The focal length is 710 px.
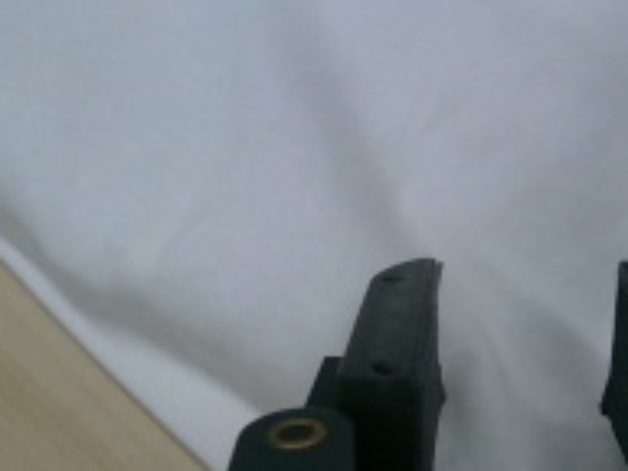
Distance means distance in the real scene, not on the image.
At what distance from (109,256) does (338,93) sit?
58 mm

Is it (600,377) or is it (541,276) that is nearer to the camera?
(600,377)

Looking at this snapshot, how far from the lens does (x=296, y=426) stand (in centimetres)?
7.2

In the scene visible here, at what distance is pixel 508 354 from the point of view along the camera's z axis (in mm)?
106

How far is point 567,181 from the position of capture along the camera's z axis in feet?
0.46

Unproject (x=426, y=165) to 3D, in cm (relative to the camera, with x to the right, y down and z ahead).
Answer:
(2.4, -1.5, 14.8)

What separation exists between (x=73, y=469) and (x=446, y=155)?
3.57 inches

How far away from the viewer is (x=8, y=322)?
14.8cm

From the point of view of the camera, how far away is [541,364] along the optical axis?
0.10 m

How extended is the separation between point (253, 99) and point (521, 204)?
64 mm

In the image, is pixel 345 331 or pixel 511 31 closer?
pixel 345 331

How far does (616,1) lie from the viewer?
0.16m

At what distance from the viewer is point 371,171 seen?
0.490 feet

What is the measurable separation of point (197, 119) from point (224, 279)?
40 millimetres

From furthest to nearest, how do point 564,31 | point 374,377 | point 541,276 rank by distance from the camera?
point 564,31 → point 541,276 → point 374,377

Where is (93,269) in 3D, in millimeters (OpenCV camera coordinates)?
(-42, 7, 150)

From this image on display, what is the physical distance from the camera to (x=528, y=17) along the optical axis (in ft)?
0.53

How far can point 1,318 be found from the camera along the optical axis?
14.8 cm

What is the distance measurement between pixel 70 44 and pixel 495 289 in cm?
11.5

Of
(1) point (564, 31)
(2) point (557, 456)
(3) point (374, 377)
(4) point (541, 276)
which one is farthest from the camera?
(1) point (564, 31)

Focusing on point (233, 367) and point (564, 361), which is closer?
point (564, 361)

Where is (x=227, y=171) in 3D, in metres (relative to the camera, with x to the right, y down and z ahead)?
(-0.017, -0.013, 0.156)

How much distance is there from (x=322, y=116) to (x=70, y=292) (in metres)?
0.06
